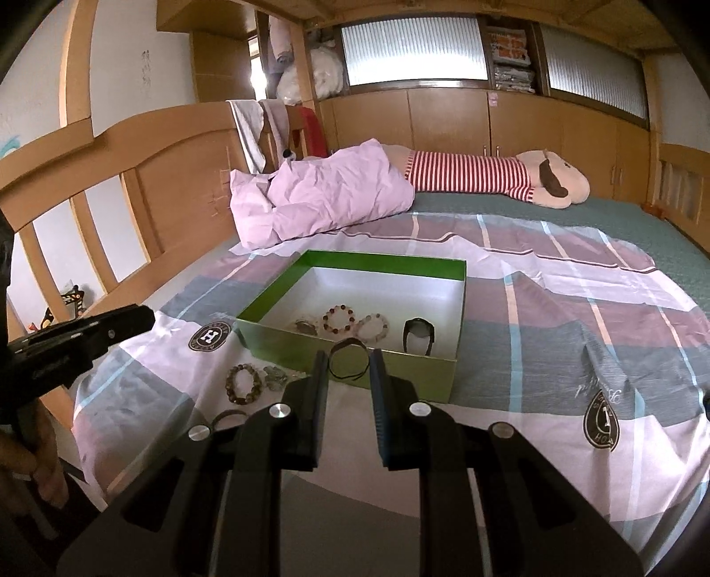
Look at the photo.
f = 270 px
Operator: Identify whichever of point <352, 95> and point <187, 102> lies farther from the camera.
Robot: Point <187, 102>.
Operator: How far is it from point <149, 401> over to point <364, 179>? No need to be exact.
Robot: 30 inches.
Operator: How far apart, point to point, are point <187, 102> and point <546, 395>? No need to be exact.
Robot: 101 inches.
